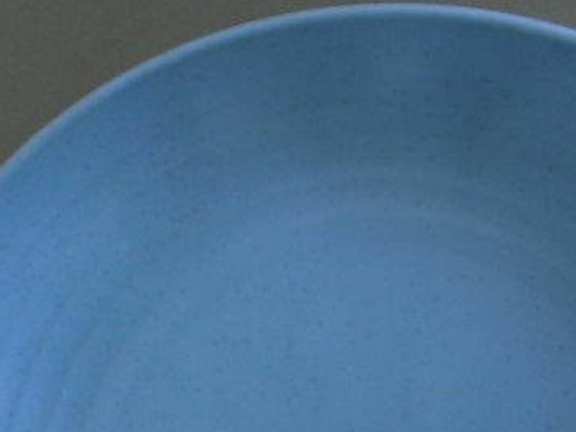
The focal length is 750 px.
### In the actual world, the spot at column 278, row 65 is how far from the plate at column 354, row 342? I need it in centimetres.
About 6.4cm

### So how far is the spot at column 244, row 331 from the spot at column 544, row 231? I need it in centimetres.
About 7.1cm

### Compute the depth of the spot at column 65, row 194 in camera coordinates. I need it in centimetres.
About 16.5cm

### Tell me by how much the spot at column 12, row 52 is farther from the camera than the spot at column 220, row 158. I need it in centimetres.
About 2.9cm

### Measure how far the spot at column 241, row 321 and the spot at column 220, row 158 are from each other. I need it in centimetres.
About 3.8cm

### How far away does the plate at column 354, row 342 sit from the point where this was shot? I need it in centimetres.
About 16.9cm

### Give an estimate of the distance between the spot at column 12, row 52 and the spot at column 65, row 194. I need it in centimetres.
About 5.5cm

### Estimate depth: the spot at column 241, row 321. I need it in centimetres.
About 17.4cm

